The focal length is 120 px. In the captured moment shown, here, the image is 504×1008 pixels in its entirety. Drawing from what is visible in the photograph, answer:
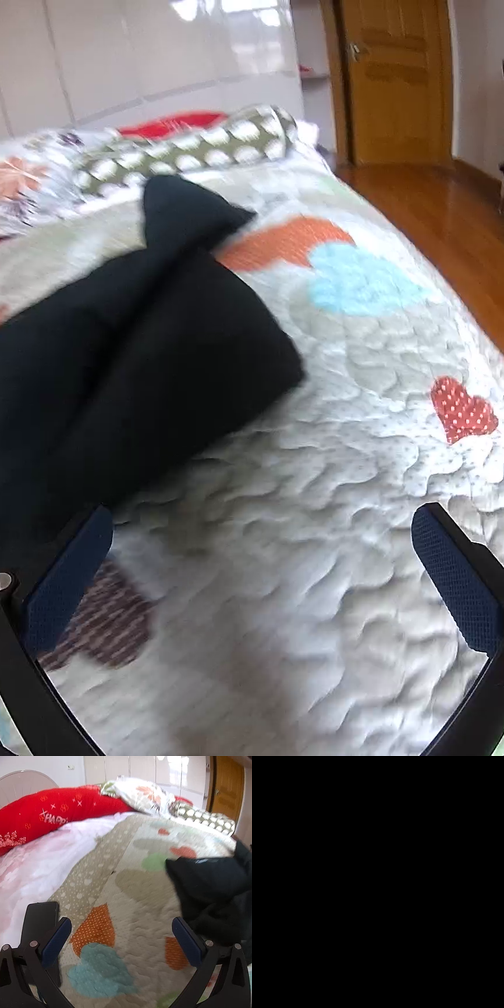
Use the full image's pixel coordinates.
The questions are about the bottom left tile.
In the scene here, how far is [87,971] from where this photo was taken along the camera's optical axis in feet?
0.406

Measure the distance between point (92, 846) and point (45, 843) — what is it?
10.25 inches

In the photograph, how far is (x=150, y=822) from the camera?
0.467 meters

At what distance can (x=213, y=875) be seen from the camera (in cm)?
24.6

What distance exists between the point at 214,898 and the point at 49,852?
0.494m

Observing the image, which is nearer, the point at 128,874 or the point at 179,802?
the point at 128,874

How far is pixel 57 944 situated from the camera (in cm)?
7.3

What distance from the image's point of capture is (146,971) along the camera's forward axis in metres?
0.127

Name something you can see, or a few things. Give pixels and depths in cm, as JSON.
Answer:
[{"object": "white sheet", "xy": [21, 876], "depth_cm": 26.6}, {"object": "patchwork quilt", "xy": [143, 921], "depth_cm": 18.4}, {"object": "floral pillow", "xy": [147, 798], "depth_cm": 50.9}, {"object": "red bolster", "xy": [36, 820], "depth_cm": 37.8}]

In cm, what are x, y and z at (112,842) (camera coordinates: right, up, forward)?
(-4.1, 12.1, 35.4)

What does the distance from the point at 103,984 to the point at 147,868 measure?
0.243 metres

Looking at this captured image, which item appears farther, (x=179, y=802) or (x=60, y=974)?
(x=179, y=802)

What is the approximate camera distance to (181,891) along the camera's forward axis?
215 mm

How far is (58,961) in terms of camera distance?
0.128m

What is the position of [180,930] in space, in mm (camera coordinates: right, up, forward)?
(46, -41, 89)

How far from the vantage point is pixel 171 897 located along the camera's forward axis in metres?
0.215

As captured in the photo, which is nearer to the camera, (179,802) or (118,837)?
(118,837)

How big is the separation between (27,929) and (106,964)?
0.153 meters
